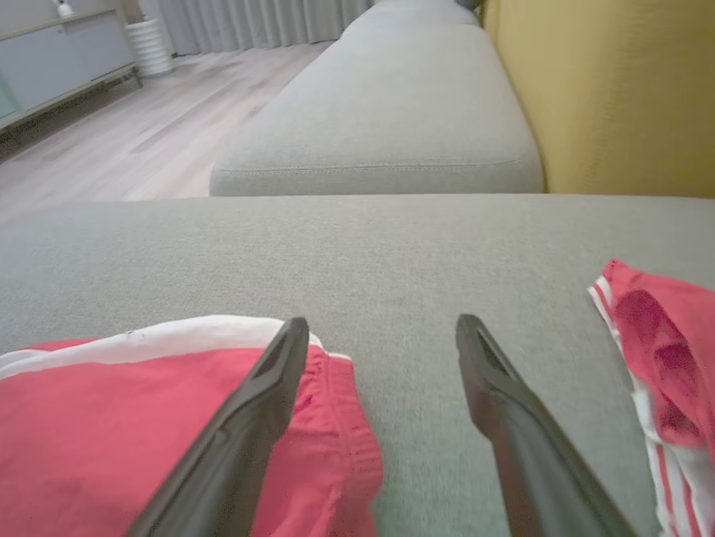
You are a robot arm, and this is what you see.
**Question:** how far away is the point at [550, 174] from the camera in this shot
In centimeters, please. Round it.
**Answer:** 56

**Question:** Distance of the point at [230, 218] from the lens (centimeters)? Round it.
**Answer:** 41

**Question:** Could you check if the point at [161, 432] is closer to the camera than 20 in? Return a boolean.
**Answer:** true

